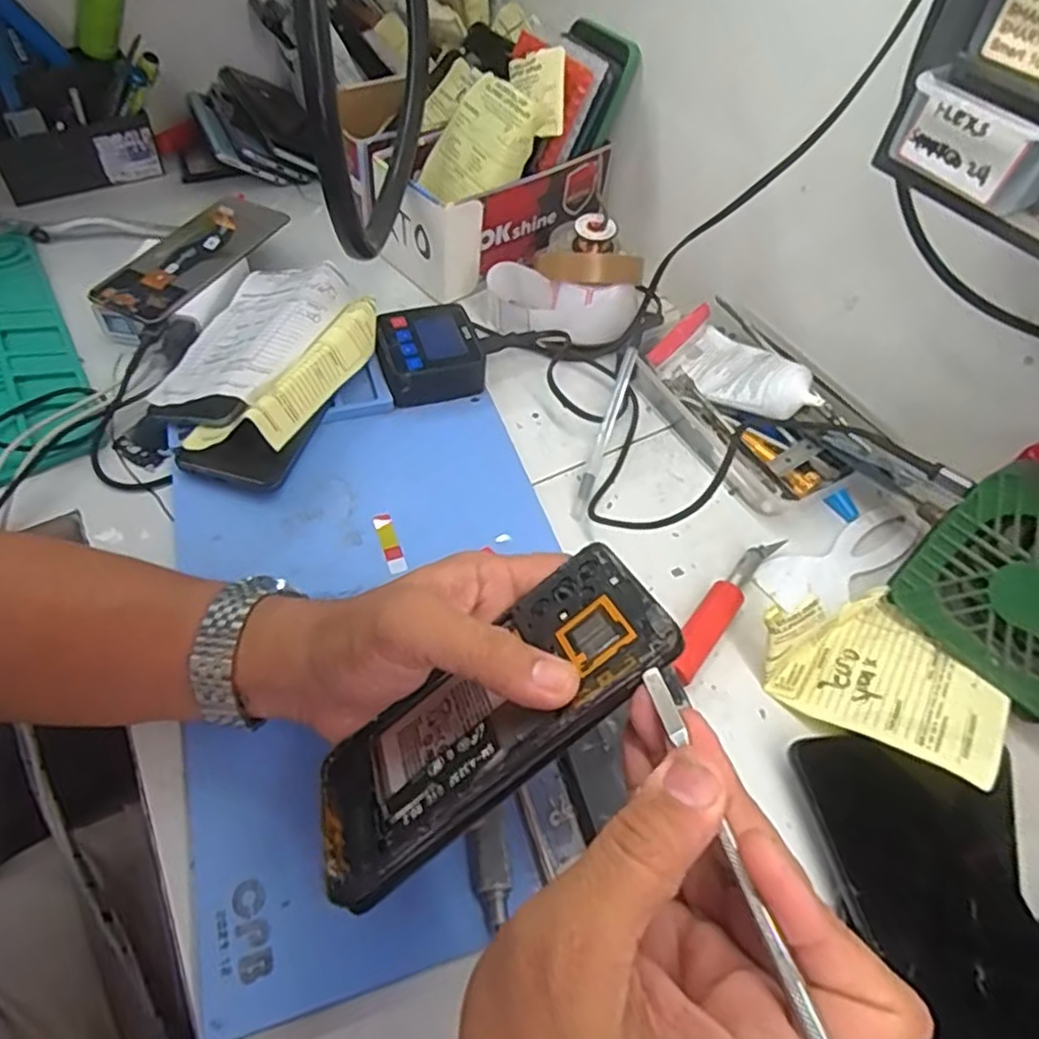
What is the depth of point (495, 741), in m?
0.273
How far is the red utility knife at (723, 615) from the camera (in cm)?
40.8
